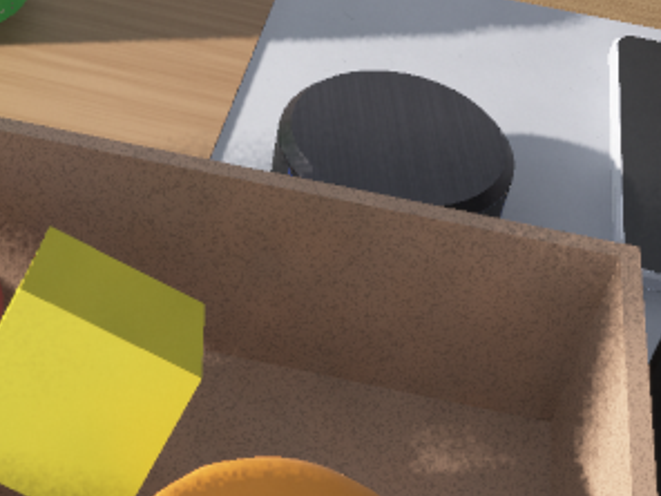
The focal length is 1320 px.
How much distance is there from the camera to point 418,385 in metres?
0.417

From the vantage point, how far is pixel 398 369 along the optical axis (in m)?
0.413

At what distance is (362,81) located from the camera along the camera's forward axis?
0.489 metres

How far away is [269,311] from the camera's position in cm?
40.4

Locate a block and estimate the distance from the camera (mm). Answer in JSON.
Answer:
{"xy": [79, 383], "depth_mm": 286}
